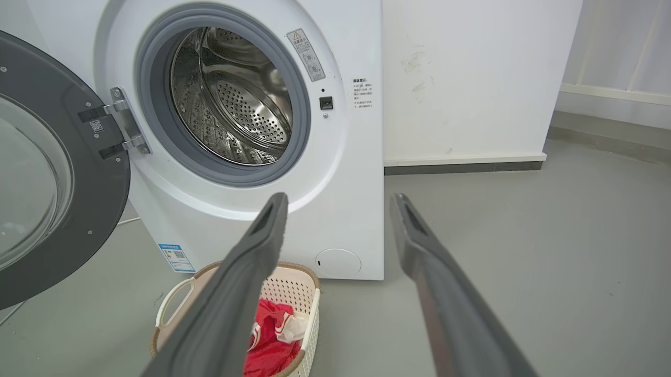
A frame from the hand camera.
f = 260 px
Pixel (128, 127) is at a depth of 0.528 metres.
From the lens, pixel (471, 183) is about 1.045 metres away.
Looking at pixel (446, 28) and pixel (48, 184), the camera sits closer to pixel (48, 184).
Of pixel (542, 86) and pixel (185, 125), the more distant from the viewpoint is pixel (542, 86).
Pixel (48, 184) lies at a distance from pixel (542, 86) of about 1.384 metres.
